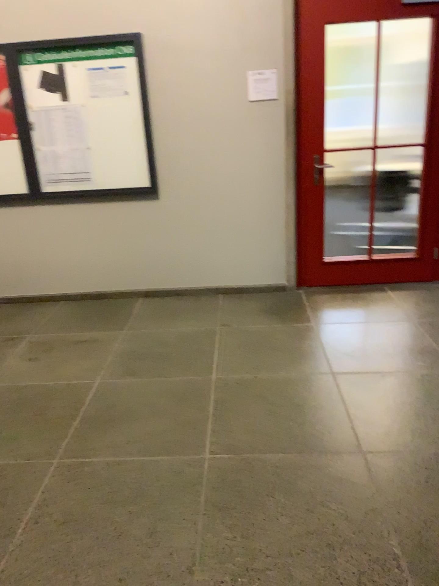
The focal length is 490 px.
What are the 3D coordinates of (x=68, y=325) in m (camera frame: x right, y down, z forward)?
(-1.11, 0.28, 3.61)

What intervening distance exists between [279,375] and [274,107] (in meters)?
2.06

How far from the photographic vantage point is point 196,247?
13.1ft

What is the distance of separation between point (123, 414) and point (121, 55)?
2.56m

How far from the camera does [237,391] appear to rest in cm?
260

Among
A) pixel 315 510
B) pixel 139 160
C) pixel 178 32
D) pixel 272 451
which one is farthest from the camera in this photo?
pixel 139 160

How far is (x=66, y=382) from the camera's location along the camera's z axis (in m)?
2.82

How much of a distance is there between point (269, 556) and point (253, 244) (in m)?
2.67

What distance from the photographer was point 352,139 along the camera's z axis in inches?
147

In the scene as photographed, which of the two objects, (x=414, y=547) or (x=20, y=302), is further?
(x=20, y=302)

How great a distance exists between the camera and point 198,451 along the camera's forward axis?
7.10 feet

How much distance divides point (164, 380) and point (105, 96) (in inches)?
86.6

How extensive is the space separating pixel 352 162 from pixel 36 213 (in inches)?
99.9

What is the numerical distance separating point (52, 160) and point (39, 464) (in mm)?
2467

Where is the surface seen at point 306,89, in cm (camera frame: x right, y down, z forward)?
(65, -147, 362)

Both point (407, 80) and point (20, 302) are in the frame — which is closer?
point (407, 80)

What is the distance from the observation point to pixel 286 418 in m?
2.35

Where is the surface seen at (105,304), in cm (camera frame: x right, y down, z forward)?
(-92, 15, 396)

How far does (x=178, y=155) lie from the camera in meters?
3.77

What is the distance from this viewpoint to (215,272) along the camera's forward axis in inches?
160

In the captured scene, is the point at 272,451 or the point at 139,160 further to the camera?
the point at 139,160

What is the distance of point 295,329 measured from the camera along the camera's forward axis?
3.30 metres

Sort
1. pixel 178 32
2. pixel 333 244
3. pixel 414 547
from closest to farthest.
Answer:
1. pixel 414 547
2. pixel 178 32
3. pixel 333 244
